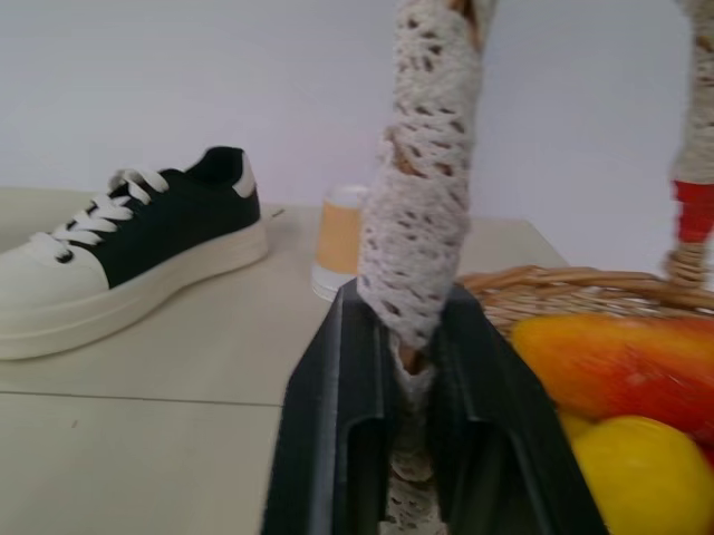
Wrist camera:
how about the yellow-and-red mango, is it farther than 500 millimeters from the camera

No.

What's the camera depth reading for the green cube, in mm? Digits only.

Can't see any green cube.

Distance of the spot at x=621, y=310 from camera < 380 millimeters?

Yes.

